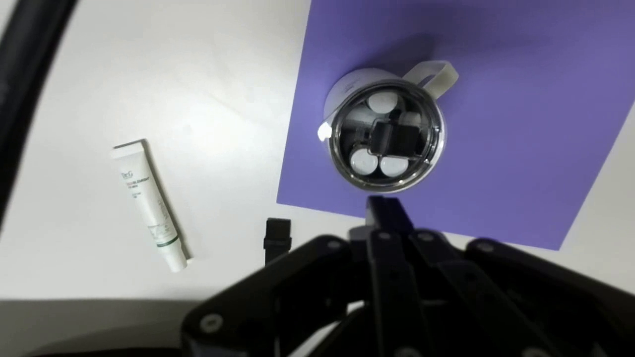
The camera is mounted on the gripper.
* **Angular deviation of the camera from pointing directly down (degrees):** 22
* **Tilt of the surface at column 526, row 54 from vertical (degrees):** 90
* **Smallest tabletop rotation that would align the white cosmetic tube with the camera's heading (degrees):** 16
